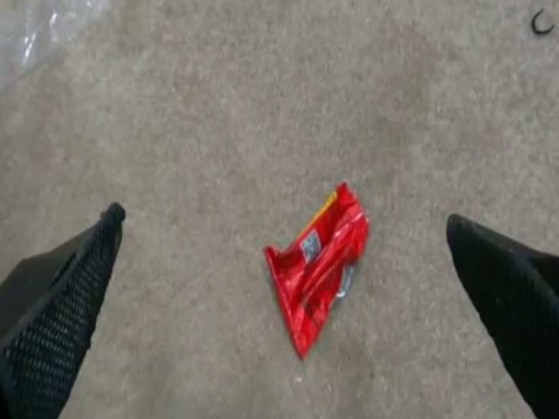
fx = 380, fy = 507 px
How much distance separates the camera from the crumpled red wrapper near x=319, y=263? No need to be exact.
25 cm
Depth of the spot at x=355, y=341 from the viewer? No need to be exact.
24 cm
Depth ordering question: the spot at x=144, y=156 in front of the spot at x=388, y=415 relative to the camera?
nope
What's the distance to the spot at x=13, y=194 from the camera position? No need to be exact.
27 cm
Tell me how far into the scene the spot at x=4, y=26 sits, measured from the camera. No need to be exact.
30 cm
